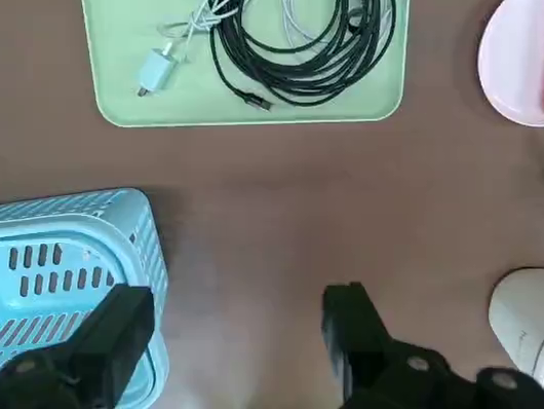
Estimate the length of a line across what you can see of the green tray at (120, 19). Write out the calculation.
Actual size ≈ 38.2 cm
Edge pixels: (84, 21), (408, 21)
Apparent size = 408 − 84 = 324 px
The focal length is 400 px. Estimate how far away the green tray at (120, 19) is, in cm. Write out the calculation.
Distance = focal length × actual size ÷ apparent size = 400 × 38.2 ÷ 324 = 47.2 cm
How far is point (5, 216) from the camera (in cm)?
45.4
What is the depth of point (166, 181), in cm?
53.2
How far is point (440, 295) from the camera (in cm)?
58.9
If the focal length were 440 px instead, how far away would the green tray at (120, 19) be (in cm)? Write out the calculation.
Distance = focal length × actual size ÷ apparent size = 440 × 38.2 ÷ 324 = 51.9 cm
